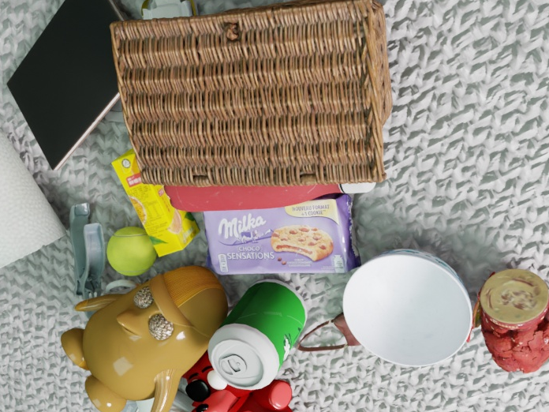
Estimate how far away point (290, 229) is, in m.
0.843
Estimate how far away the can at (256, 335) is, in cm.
89.2
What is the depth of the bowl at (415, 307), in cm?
83.5
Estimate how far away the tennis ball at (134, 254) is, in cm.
95.5
